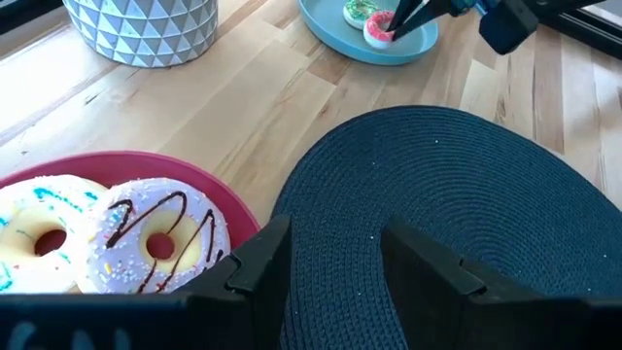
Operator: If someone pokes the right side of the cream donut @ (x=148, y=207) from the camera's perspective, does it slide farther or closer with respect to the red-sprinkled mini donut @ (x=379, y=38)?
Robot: farther
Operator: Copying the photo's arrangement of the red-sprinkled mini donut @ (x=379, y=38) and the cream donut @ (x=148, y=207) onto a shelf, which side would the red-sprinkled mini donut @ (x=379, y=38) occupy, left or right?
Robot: right
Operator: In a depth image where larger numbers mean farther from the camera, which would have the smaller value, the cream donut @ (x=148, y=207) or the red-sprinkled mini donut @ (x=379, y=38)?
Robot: the cream donut
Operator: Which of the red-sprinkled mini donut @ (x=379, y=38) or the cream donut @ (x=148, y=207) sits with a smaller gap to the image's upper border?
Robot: the red-sprinkled mini donut
